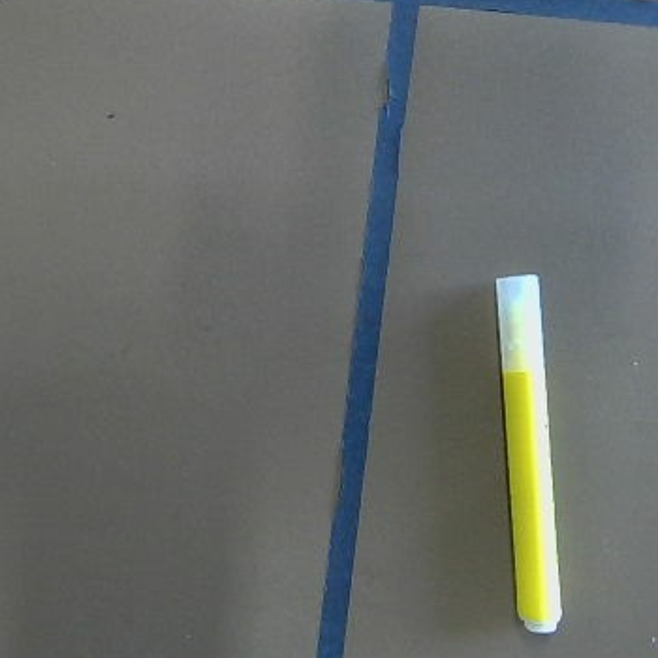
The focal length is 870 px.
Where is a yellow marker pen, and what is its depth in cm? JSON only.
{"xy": [517, 296], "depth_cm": 32.7}
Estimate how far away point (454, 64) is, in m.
0.337
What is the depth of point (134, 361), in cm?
34.2
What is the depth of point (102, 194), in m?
0.343
